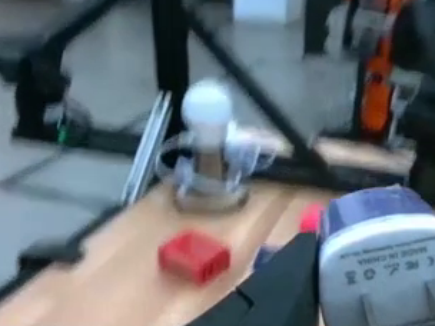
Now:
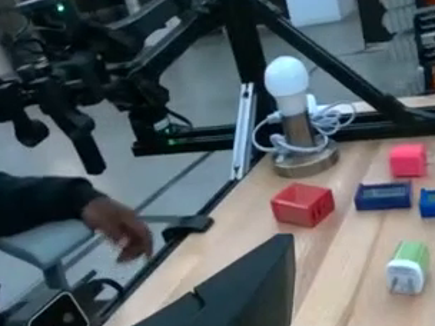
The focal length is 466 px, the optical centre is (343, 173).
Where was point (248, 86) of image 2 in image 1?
[164, 96]
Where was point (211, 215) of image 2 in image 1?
[83, 246]
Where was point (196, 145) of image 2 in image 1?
[91, 144]
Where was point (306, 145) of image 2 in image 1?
[215, 178]
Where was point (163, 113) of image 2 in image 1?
[59, 98]
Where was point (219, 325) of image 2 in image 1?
on the gripper
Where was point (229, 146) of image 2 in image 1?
[128, 156]
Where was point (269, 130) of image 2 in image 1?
[177, 153]
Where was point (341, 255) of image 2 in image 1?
out of view
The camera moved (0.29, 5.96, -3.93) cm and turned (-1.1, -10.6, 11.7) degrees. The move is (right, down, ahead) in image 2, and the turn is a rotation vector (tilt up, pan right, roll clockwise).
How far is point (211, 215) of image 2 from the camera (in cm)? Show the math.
Same point in image 1: (83, 246)
Lens distortion: small
Without the rotation = (83, 246) rotated by (1.1, 10.6, -11.7) degrees = (204, 270)
Disparity in y = 270 - 215 = 55 px
Pixels from centre = 270 - 173 = 97 px
Depth = (focal length * move down - pixels from centre * move ahead) / disparity = (466 * 5.96 - 97 * (-3.93)) / 55 = (2777.36 - (-381.21)) / 55 = 3158.57 / 55 = 57.4 cm
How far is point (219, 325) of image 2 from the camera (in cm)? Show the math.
Same point in image 1: it moves with the camera, so can't triangulate
Estimated depth ~ 6.4 cm
